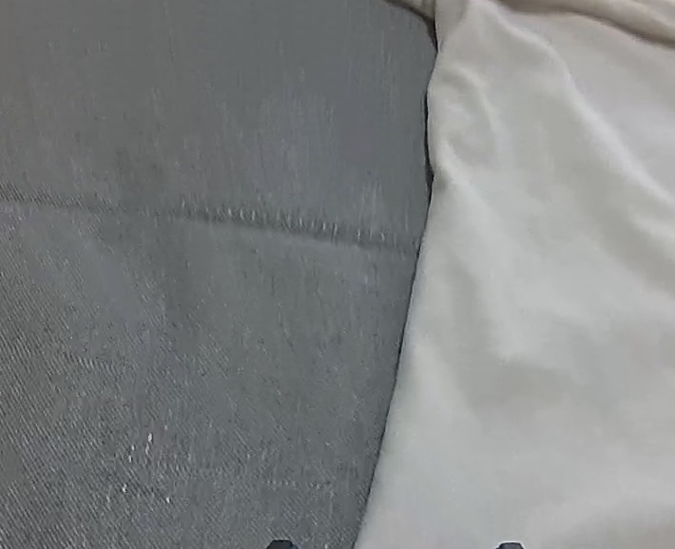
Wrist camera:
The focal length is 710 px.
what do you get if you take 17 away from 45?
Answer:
28
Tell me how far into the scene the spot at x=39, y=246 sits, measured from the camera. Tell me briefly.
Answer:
9 in.
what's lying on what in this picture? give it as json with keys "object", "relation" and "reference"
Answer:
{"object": "white cloth garment", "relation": "on", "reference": "grey fabric surface"}
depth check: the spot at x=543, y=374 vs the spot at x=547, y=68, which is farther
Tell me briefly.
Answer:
The spot at x=547, y=68, by depth.
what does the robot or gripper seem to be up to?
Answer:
it seems to be handling or folding a piece of white clothing, though it isn't holding it yet as far as i can see.
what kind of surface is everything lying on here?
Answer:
it's a grey woven fabric surface with a crease running across it.
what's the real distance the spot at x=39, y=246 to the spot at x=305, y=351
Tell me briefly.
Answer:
It's about 4 in.
